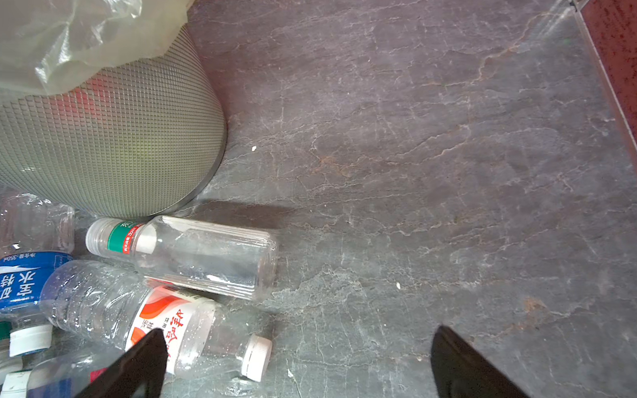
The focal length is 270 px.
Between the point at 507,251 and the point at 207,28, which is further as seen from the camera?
the point at 207,28

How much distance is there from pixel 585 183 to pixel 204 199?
0.449 metres

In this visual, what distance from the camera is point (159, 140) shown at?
0.244m

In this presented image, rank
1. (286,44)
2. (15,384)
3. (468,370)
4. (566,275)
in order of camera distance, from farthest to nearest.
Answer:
1. (286,44)
2. (566,275)
3. (15,384)
4. (468,370)

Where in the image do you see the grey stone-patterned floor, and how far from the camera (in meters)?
(457,121), 0.367 meters

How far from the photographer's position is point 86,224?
1.073 ft

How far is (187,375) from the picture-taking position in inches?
9.12

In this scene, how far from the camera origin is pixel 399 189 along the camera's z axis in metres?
0.338

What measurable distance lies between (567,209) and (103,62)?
17.37 inches

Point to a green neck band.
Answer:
[123,238]

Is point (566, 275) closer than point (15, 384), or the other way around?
point (15, 384)

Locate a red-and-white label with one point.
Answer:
(163,323)

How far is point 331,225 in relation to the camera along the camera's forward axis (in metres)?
0.325

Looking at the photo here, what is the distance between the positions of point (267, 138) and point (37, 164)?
0.760 ft

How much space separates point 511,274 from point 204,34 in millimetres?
518

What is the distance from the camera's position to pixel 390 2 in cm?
43.5

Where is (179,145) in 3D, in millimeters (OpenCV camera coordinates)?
(-144, -52, 268)

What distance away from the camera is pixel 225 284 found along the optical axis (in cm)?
24.3

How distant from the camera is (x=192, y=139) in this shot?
0.931 ft

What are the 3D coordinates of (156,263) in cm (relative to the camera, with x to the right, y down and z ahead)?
(-15.9, 5.9, 25.5)
